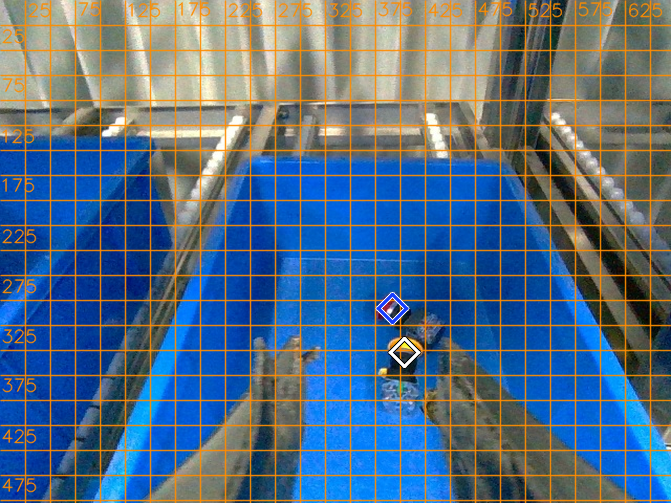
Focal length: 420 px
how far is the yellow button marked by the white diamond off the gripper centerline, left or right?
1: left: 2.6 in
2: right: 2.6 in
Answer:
2
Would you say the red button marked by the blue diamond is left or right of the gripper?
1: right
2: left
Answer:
1
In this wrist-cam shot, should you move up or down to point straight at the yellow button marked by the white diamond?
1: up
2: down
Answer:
2
